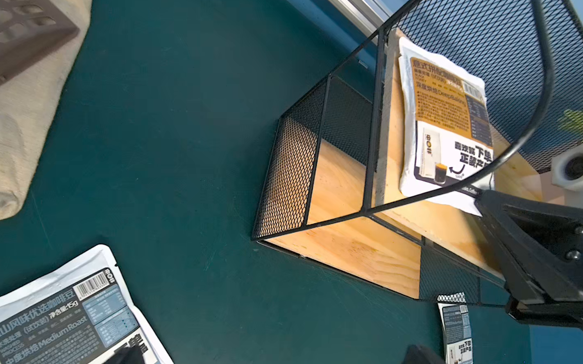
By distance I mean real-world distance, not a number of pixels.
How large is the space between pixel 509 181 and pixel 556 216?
0.370 ft

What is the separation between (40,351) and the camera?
7.11 inches

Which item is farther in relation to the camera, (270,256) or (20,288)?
(270,256)

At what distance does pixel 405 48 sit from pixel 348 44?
0.265 metres

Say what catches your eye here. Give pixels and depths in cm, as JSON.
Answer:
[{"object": "grey-blue bag", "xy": [64, 333], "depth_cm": 19.0}, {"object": "yellow-brown coffee bag", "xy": [444, 116], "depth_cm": 20.2}]

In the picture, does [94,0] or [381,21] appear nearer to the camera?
[94,0]

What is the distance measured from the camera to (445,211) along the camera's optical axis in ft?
0.694

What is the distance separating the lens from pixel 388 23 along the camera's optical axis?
222 mm

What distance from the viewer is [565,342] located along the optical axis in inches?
23.61

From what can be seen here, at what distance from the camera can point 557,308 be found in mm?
186

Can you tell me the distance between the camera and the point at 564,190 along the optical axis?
0.241 metres

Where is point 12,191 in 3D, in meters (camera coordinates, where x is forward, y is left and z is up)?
(0.192, 0.208, -0.006)

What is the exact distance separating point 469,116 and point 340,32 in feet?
0.952

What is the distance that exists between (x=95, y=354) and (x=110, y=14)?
0.932 ft

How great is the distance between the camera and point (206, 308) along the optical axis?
256 millimetres

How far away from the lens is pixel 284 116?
345 millimetres

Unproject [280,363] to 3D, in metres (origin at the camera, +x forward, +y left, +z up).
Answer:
(0.288, 0.012, -0.181)
